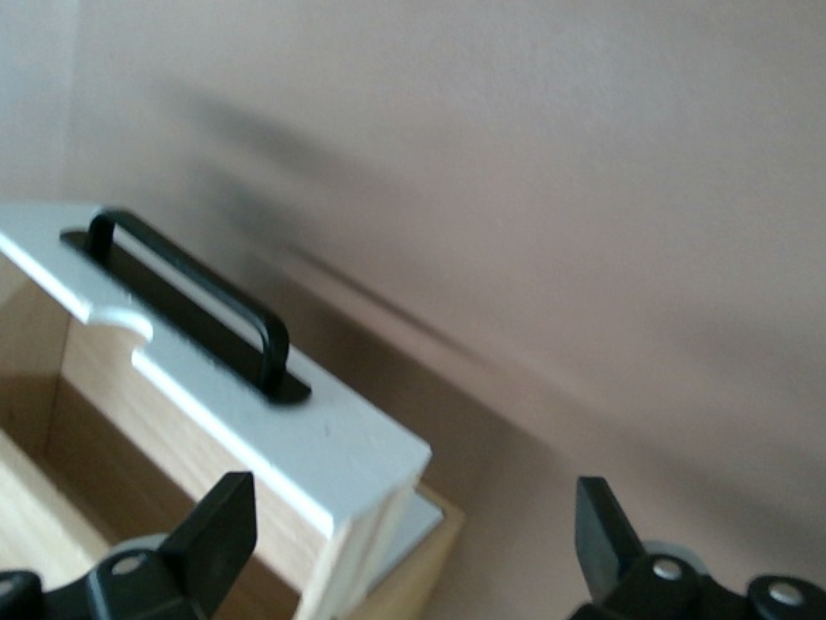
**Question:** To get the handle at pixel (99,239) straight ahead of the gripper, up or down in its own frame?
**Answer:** up

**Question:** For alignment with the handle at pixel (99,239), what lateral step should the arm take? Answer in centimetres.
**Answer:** left by 20.7cm

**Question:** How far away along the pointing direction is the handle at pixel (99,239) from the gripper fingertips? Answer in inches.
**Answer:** ~7.1in

